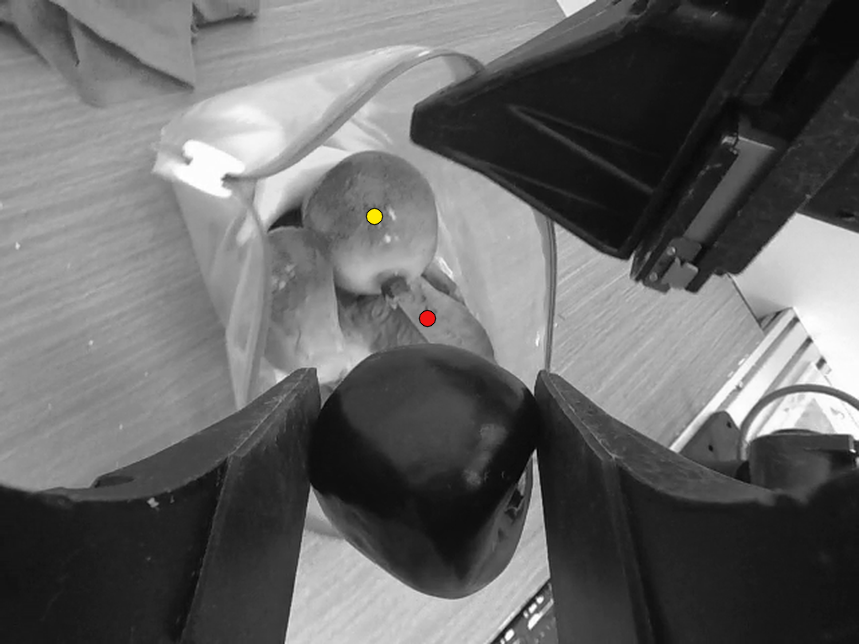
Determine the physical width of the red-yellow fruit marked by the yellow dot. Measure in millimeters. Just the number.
66
